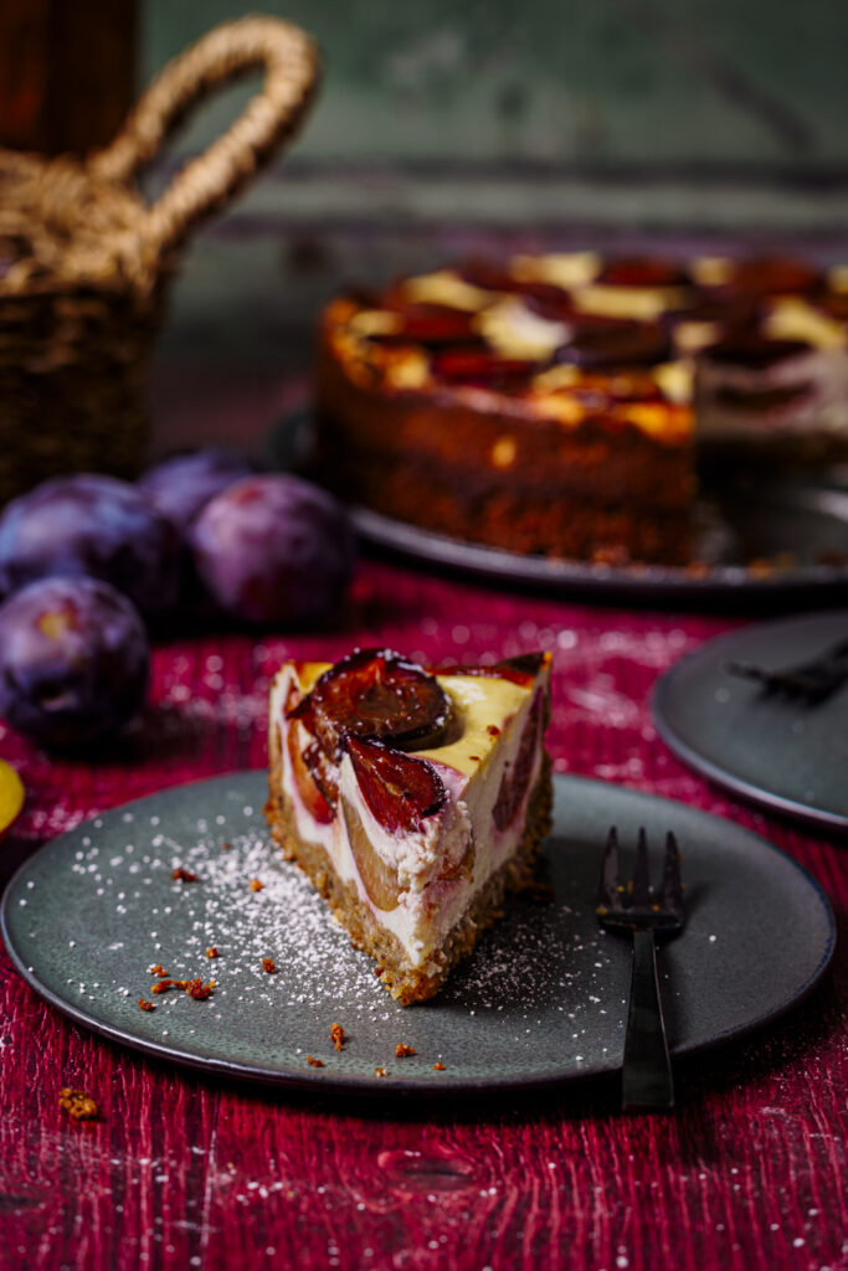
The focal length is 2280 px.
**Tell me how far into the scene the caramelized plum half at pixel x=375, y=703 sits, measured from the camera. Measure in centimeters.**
Maybe 61.1 cm.

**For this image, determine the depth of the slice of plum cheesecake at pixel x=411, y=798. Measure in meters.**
I'd say 0.574 m.

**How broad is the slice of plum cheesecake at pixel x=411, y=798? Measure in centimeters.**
About 7.6 cm.

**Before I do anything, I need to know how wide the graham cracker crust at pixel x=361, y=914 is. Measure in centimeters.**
7.6 cm or so.

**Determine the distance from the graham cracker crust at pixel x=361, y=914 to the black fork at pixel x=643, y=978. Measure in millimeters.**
The distance is about 81 mm.

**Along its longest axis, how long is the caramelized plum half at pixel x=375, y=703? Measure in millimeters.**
43 mm end to end.

